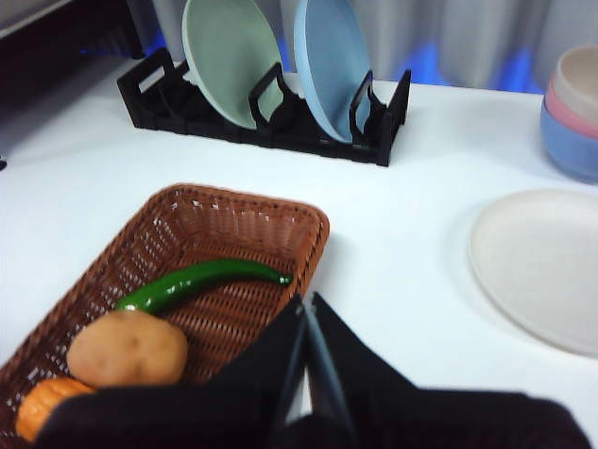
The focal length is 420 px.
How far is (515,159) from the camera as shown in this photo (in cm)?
56.9

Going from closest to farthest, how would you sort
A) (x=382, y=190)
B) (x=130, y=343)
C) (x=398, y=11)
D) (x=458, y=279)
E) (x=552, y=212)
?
1. (x=130, y=343)
2. (x=458, y=279)
3. (x=552, y=212)
4. (x=382, y=190)
5. (x=398, y=11)

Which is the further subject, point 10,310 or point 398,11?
point 398,11

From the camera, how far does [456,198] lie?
1.725ft

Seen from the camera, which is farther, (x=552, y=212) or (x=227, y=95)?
(x=227, y=95)

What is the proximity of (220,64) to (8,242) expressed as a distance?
35.5 cm

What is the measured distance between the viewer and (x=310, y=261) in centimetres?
38.5

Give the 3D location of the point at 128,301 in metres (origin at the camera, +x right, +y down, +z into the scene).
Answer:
(-0.151, 0.068, 0.382)

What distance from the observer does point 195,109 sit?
0.69 meters

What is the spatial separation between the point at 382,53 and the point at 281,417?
741mm

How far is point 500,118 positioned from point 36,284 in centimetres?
65.7

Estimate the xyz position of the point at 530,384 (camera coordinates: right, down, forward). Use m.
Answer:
(0.192, 0.133, 0.352)

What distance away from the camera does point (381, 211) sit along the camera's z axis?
0.52m

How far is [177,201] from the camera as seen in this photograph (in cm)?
47.5

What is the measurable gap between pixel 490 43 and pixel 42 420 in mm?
729

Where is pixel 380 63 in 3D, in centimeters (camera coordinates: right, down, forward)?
(14.2, -28.1, 74.3)

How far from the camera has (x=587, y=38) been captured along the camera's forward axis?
23.55 inches

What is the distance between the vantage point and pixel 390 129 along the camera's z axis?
546 mm

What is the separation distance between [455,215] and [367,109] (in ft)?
0.73

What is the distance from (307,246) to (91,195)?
34.5 centimetres

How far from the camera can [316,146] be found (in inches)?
23.89

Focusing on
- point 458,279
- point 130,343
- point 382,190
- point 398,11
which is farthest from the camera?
point 398,11

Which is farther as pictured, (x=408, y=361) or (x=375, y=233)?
(x=375, y=233)
